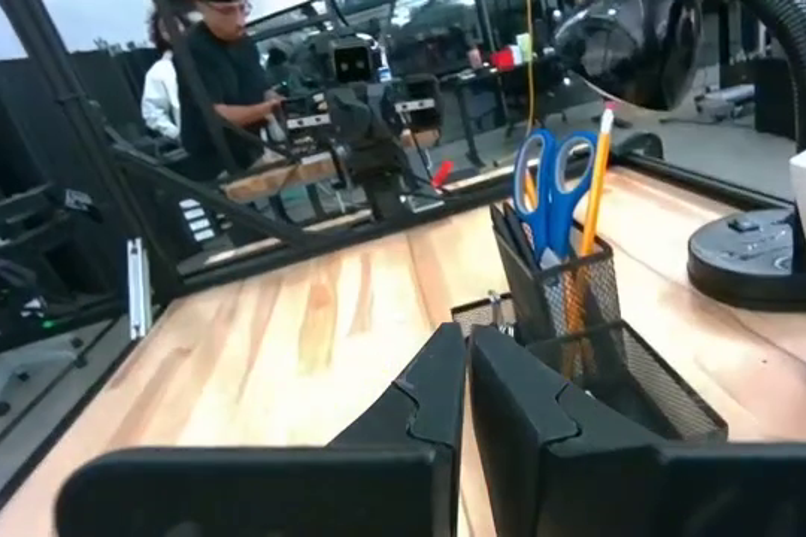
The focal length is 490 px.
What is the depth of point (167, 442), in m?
0.413
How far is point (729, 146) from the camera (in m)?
3.172
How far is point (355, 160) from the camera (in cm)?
65.1
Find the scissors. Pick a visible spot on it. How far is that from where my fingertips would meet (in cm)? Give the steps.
Where the fingertips would meet: at (475, 348), depth ≈ 10.9 cm
Scissors: at (547, 217), depth ≈ 34.9 cm
Ahead = object depth - fingertip depth = 34.9 - 10.9 = 24.0 cm
Right of the fingertips ≈ 7.5 cm
Down from the fingertips ≈ -5.4 cm
Straight-line distance = sqrt(ahead^2 + right^2 + down^2) = sqrt(24.0^2 + 7.5^2 + (-5.4)^2) = 25.7 cm
